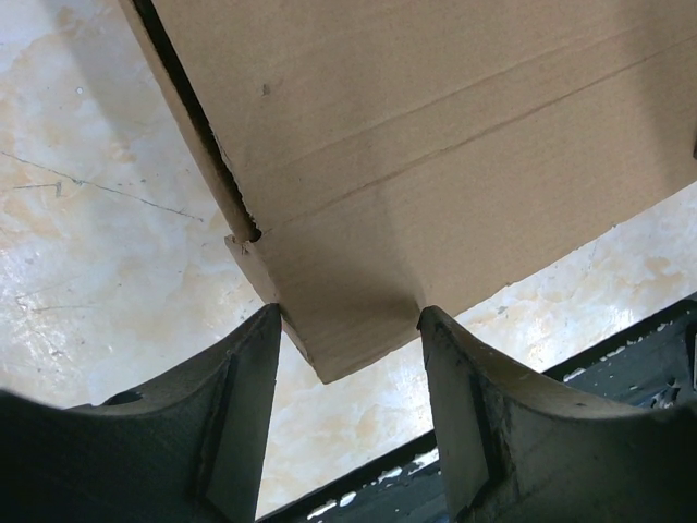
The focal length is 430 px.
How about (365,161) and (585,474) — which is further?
(365,161)

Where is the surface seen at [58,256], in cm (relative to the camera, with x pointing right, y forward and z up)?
(-12.5, 17.8, 0.2)

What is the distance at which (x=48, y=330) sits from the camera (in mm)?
184

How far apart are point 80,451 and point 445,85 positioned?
13.5 cm

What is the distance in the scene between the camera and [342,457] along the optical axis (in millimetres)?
261

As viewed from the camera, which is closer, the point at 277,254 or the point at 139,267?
the point at 277,254

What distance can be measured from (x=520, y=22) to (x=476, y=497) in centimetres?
14.5

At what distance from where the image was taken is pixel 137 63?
0.557ft

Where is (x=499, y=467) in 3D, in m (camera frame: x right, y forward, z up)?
(0.025, 0.073, -0.035)

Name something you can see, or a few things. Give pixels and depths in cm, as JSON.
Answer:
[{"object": "cardboard", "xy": [415, 130], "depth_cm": 13.8}]

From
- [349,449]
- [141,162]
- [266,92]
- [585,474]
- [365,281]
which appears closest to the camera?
[585,474]

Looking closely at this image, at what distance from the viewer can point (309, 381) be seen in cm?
23.9

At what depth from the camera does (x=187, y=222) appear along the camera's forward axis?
0.633ft

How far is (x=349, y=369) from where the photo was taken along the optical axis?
6.00 inches

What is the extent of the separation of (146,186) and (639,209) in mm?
212

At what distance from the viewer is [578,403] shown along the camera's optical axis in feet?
0.22

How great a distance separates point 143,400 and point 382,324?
0.09m

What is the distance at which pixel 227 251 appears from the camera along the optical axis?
0.20 meters
